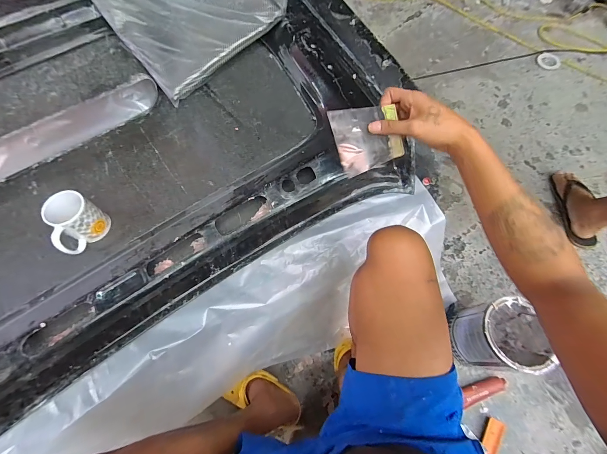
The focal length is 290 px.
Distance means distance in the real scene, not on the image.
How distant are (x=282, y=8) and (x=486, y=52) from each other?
1.028 m

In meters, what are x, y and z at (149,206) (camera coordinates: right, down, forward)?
(-0.367, -0.049, 0.684)

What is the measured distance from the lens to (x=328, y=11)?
0.771m

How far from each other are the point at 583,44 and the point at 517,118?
488 millimetres

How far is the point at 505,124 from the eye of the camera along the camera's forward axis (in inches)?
43.63

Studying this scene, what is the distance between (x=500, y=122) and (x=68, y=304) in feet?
4.770

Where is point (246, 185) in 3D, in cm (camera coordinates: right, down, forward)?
(-13.2, -9.8, 67.2)

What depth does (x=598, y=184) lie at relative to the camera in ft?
3.258

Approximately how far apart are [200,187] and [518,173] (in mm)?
1110

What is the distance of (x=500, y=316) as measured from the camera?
0.793m

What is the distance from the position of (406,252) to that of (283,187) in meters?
0.319

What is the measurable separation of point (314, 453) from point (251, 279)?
33.4 cm

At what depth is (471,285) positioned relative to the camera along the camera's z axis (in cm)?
87.5

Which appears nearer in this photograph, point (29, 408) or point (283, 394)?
point (29, 408)

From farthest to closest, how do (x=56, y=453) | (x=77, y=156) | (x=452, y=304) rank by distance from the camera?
(x=452, y=304)
(x=77, y=156)
(x=56, y=453)

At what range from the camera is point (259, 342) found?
664 millimetres

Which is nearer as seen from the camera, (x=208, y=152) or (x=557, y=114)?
(x=208, y=152)

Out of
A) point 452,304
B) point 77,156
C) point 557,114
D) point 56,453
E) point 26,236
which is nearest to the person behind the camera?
point 56,453

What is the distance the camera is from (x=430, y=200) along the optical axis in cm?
72.4

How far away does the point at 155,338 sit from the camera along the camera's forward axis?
1.916ft

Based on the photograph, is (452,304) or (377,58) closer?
(377,58)

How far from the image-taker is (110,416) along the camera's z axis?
1.842 feet

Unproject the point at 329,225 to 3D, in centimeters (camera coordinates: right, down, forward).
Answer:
(6.2, -0.5, 69.9)
